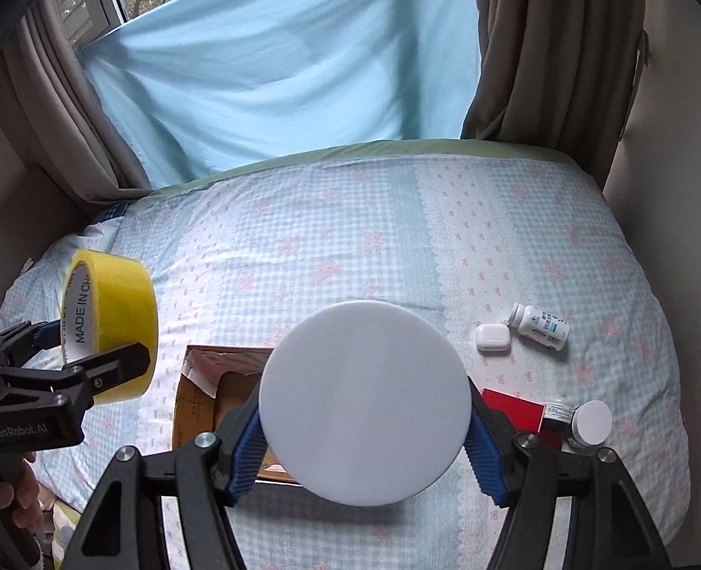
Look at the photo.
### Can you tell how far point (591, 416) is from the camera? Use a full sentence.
The camera is separated from point (591, 416) by 285mm.

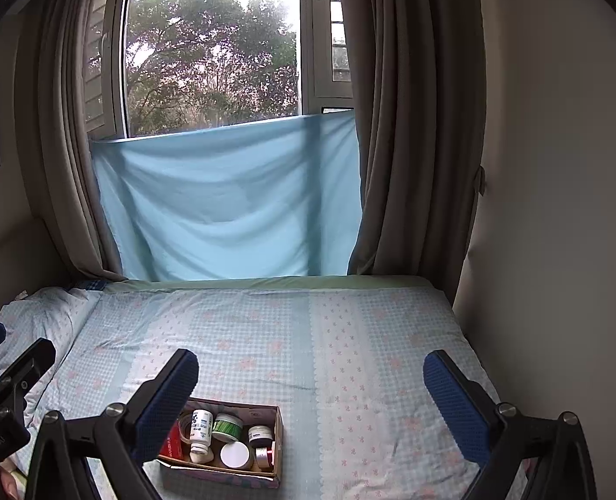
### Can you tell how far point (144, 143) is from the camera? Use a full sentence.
The camera is separated from point (144, 143) by 973mm.

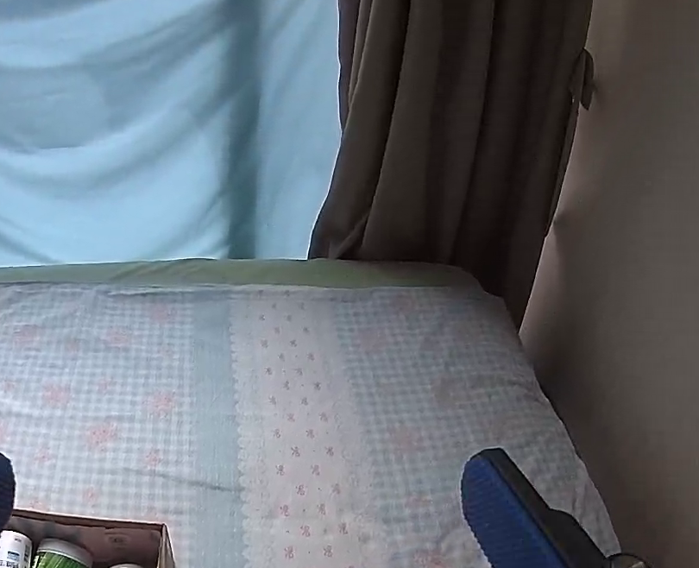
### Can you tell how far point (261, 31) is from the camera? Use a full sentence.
The camera is separated from point (261, 31) by 974mm.

